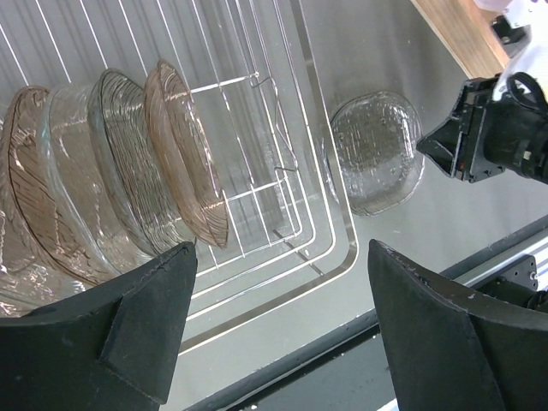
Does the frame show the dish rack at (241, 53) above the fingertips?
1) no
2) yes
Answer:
2) yes
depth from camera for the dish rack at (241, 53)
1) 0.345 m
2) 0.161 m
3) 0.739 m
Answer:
1) 0.345 m
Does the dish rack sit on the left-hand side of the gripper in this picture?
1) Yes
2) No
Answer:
1) Yes
